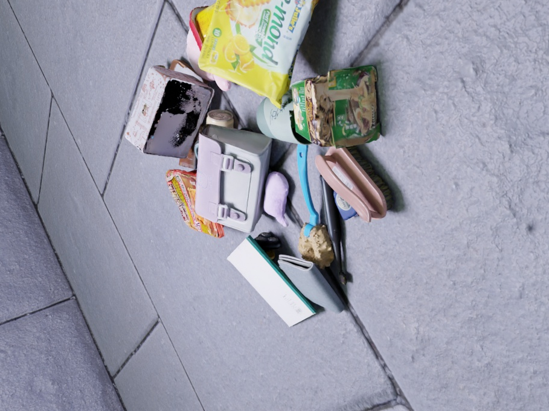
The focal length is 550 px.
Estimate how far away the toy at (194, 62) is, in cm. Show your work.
Edge pixels: (187, 34), (228, 90)
True size ≈ 14.4 cm
Apparent size = √((228 - 187)² + (90 - 34)²) = 69 px
Distance from the camera = focal length × true size / apparent size = 550 × 14.4 / 69 = 114.8 cm
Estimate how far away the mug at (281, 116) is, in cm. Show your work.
Edge pixels: (289, 89), (308, 144)
True size ≈ 10.2 cm
Apparent size = √((308 - 289)² + (144 - 89)²) = 58 px
Distance from the camera = focal length × true size / apparent size = 550 × 10.2 / 58 = 96.7 cm
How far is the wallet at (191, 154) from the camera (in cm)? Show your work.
Edge pixels: (199, 129), (195, 169)
True size ≈ 9.3 cm
Apparent size = √((199 - 195)² + (169 - 129)²) = 40 px
Distance from the camera = focal length × true size / apparent size = 550 × 9.3 / 40 = 127.9 cm
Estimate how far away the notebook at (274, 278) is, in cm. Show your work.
Edge pixels: (237, 246), (304, 319)
True size ≈ 21.3 cm
Apparent size = √((304 - 237)² + (319 - 246)²) = 99 px
Distance from the camera = focal length × true size / apparent size = 550 × 21.3 / 99 = 118.3 cm
